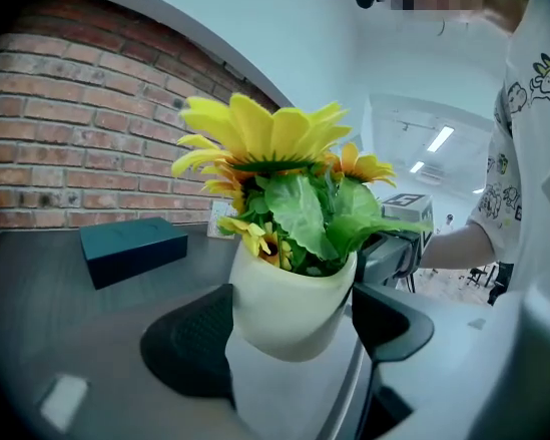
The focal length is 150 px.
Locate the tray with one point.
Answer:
(268, 406)

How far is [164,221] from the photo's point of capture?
0.403 metres

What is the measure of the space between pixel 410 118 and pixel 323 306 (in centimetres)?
370.5

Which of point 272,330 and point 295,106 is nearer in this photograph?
point 272,330

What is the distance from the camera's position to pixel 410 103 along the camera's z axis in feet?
2.848

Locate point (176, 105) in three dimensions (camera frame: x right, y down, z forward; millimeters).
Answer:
(-341, -378, 394)

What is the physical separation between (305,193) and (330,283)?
0.044 meters

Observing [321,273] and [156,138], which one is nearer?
[321,273]

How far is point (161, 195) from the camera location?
478 millimetres

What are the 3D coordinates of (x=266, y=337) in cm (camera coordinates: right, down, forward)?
(-0.6, 6.4, 7.2)

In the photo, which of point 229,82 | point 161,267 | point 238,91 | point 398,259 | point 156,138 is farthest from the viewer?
point 238,91

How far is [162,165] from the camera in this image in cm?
44.6

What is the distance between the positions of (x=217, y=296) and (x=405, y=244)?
0.550ft

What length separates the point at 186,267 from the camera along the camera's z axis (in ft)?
1.141

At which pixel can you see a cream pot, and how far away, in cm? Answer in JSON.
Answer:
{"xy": [291, 306], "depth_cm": 6.5}

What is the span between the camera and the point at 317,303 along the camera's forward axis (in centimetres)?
6.5

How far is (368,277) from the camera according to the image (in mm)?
95

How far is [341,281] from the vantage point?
0.067 meters

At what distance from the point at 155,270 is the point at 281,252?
36.9 cm
